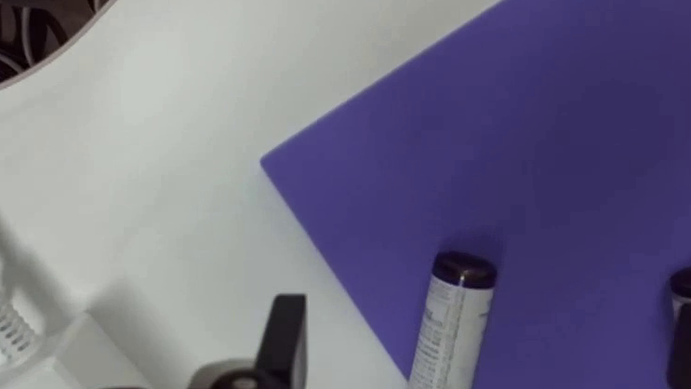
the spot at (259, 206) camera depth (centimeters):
25.4
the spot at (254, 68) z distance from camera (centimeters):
24.4
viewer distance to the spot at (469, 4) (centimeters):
24.4
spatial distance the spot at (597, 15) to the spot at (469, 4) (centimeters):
4.7
